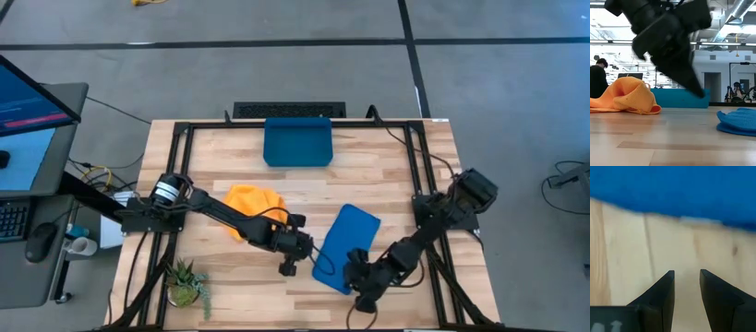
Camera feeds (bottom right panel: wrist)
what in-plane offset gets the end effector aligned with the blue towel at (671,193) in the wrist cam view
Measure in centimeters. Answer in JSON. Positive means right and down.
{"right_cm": -1.1, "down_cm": -5.8}
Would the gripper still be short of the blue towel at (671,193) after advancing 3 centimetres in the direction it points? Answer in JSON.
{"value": true}
